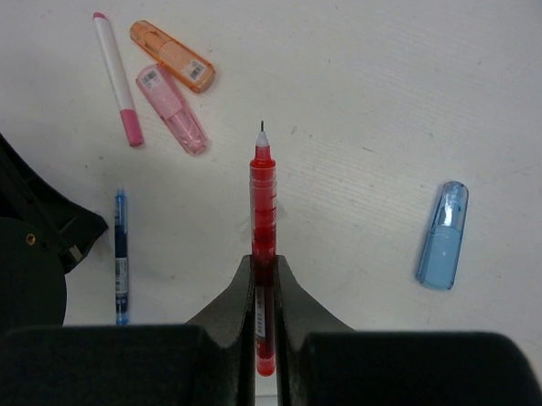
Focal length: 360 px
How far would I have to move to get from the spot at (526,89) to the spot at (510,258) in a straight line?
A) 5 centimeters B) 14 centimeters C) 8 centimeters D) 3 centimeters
B
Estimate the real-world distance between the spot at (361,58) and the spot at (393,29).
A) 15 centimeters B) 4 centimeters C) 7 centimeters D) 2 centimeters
B
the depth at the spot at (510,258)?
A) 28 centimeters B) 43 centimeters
A
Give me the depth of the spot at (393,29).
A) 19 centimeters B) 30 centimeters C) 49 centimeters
B
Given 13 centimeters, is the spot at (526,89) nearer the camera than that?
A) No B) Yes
A
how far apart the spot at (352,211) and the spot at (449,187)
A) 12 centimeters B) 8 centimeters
B
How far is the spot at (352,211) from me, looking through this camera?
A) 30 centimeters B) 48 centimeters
A
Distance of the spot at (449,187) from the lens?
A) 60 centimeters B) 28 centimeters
B
